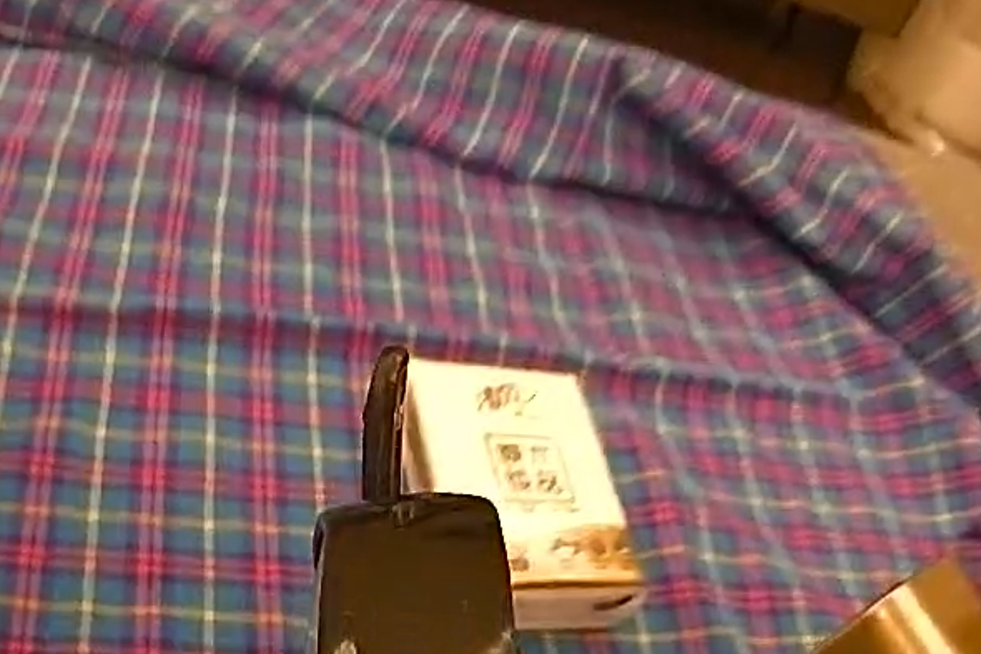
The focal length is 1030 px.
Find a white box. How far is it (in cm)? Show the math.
Pixel: (499, 435)
Edge pixels: (474, 367), (556, 627)
Span in the image = √((556 - 474)² + (627 - 367)²) = 273 px
Physical span ≈ 7.5 cm
Distance = focal length · physical span / span in the image = 1030 · 7.5 / 273 = 28.3 cm
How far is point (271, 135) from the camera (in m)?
0.369
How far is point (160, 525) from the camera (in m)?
0.252
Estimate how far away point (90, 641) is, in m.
0.226
